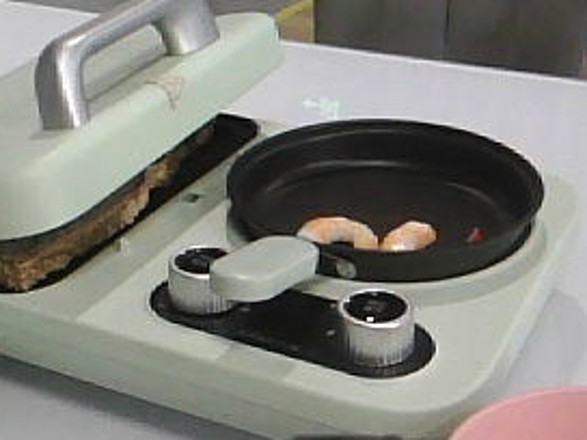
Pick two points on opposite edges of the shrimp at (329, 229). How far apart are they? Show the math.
True size: about 3.7 cm
Edges: (303, 225), (376, 236)
Size in the image = sqrt((376 - 303)^2 + (236 - 225)^2) = 74 px
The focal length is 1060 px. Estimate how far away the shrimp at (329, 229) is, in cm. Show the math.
Distance = focal length * true size / size in the image = 1060 * 3.7 / 74 = 53.0 cm
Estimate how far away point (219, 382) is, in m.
0.45
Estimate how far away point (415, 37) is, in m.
1.83
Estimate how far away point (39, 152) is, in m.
0.47
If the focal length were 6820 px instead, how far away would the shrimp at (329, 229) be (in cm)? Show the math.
Distance = focal length * true size / size in the image = 6820 * 3.7 / 74 = 341.0 cm
